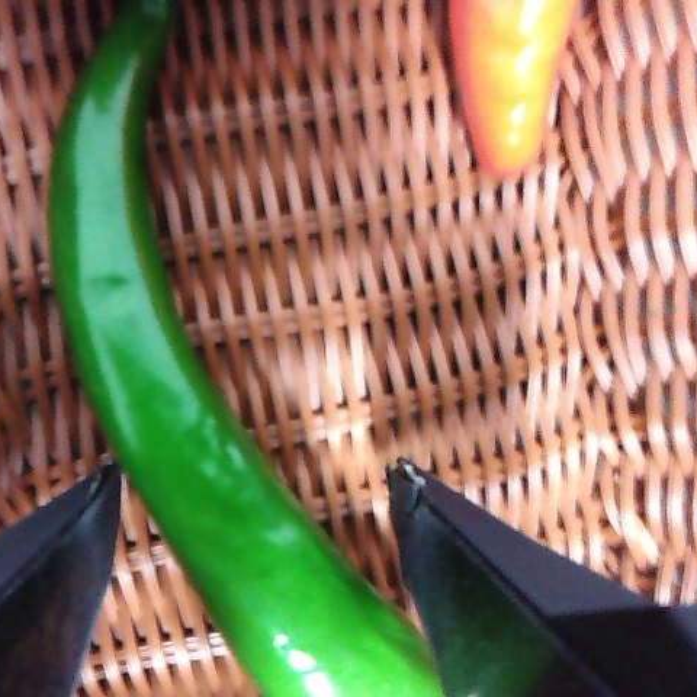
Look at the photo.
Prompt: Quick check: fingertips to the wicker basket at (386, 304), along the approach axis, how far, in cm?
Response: 3.7 centimetres

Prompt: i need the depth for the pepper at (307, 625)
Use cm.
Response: 11.7 centimetres

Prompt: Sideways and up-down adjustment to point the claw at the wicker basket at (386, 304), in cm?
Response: right 2.8 centimetres, up 2.9 centimetres

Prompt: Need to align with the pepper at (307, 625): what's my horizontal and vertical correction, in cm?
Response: right 0.8 centimetres, down 1.6 centimetres

